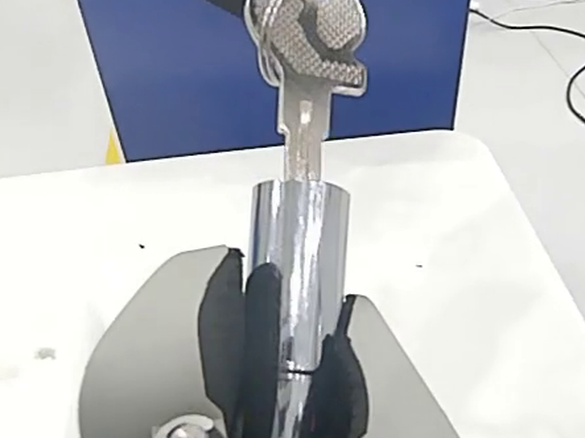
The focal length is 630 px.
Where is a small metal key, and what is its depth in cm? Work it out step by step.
Location: (305, 21)
Edge pixels: (259, 59), (357, 59)
Span in the image = 357 - 259 = 98 px
Actual span ~ 2.1 cm
Distance = focal length * actual span / span in the image = 630 * 2.1 / 98 = 13.5 cm
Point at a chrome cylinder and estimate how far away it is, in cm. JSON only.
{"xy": [300, 219], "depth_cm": 11.7}
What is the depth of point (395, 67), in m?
0.698
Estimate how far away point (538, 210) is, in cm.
152.2
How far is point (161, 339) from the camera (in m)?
0.105
